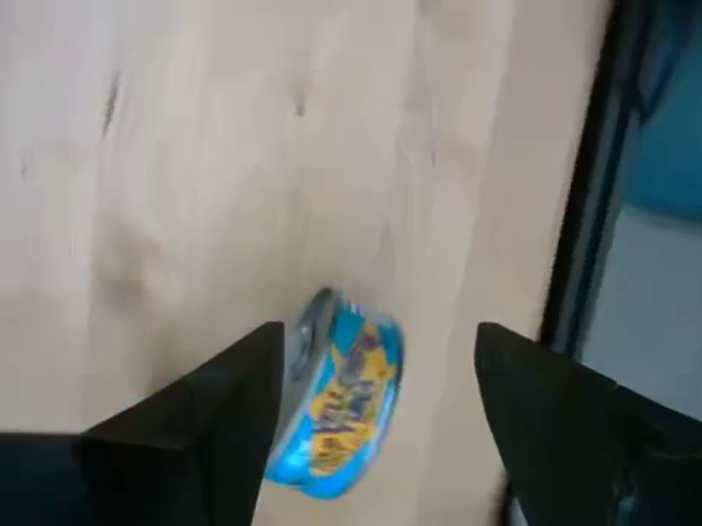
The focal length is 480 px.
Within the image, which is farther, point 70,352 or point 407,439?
point 407,439

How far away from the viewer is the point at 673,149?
252mm

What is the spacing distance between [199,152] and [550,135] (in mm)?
176

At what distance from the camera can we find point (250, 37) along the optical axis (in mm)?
221

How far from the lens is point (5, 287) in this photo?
0.225 m

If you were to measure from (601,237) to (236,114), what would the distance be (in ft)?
0.644

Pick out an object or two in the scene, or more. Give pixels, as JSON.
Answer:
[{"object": "blue-and-yellow tin", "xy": [340, 393]}]

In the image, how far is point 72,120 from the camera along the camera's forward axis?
21.7 cm

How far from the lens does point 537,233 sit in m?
0.253

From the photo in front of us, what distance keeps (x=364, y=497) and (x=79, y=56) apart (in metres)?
0.271

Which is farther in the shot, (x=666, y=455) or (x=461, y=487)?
(x=461, y=487)

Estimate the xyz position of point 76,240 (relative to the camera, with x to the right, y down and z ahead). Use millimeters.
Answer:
(-135, -11, 226)

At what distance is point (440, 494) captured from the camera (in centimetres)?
27.3

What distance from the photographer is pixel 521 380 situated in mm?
84

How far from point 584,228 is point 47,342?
282 millimetres

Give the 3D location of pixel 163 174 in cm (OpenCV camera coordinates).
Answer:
(-9.1, -4.3, 22.6)

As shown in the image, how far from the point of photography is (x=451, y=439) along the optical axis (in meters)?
0.268

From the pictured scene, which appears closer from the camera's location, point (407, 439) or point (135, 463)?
point (135, 463)
